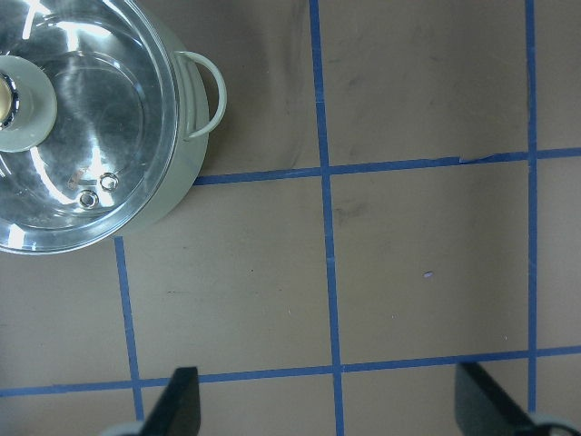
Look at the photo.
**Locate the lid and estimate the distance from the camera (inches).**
<83, 126>, 14.2 in

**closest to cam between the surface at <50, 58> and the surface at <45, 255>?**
the surface at <50, 58>

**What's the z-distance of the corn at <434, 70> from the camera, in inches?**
I can't find the corn in this picture.

